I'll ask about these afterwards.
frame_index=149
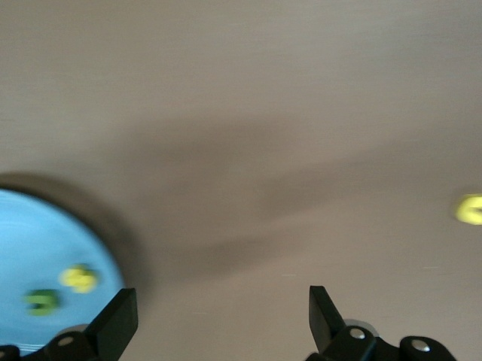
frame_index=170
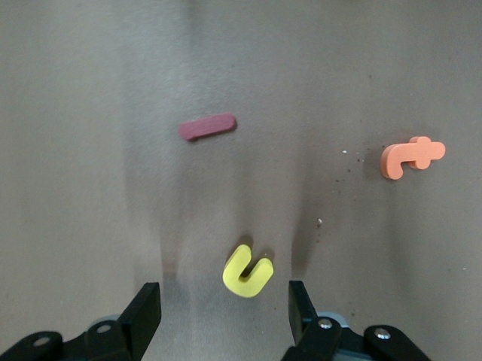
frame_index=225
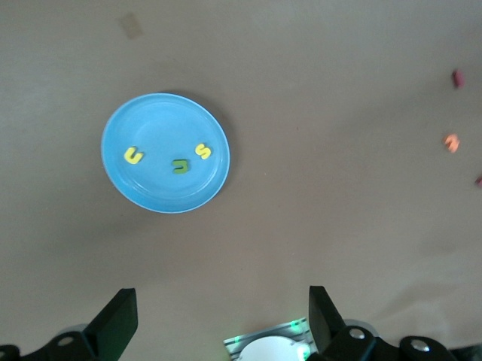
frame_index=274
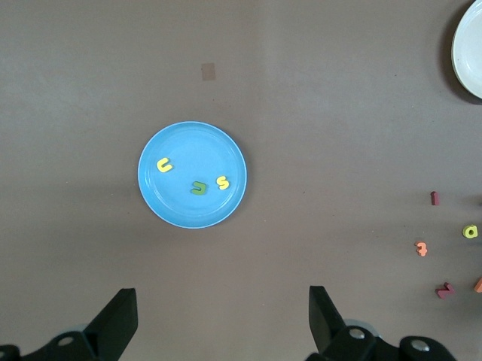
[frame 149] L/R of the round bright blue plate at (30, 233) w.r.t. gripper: left
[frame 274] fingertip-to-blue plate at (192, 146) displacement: left 8.5cm, up 9.8cm and forward 38.7cm
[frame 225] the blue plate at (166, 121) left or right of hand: left
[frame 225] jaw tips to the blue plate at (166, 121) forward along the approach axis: 30.4cm
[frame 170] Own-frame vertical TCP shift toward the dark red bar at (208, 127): up
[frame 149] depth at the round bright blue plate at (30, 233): 24.7cm
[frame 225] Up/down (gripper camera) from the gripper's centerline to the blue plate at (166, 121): up
